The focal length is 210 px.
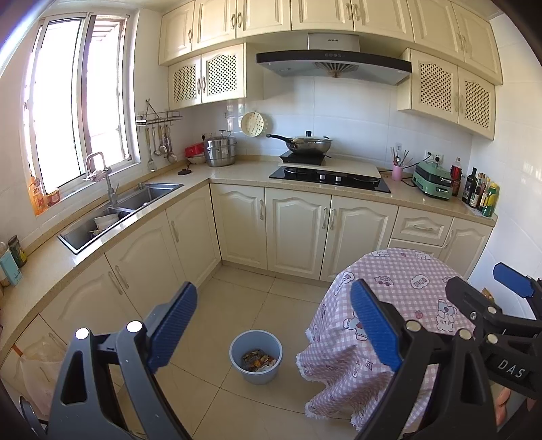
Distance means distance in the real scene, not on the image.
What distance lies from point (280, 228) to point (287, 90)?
110.5 centimetres

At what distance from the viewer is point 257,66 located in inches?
49.73

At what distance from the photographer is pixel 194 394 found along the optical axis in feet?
2.576

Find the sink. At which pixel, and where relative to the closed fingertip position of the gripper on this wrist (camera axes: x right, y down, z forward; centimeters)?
(136,199), offset (-94.6, -21.5, 107.9)

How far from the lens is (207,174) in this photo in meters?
1.433

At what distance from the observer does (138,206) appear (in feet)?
4.026

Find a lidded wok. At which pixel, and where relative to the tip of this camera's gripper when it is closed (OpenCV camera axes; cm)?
(307,143), offset (21.9, -56.5, 111.5)

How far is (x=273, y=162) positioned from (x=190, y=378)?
1652 millimetres

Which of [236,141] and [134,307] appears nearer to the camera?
[134,307]

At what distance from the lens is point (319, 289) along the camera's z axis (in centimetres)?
150.3

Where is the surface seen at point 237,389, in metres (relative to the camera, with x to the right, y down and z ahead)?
(-0.187, 0.870, 0.843)

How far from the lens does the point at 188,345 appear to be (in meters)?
1.075

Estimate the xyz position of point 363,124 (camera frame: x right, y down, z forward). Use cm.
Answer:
(69.2, -77.7, 134.9)

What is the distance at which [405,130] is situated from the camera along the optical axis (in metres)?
1.242

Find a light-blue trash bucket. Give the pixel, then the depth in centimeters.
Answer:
[256,361], 95.5 centimeters

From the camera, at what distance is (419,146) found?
1.249 metres

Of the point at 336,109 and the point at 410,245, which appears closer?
the point at 410,245

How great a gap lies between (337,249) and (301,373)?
0.821 metres

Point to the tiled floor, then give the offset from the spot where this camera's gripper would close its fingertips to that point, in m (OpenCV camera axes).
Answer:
(237, 298), offset (-0.259, 0.496, 1.325)

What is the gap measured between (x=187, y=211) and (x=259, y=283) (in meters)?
0.778

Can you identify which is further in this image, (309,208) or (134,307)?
(309,208)
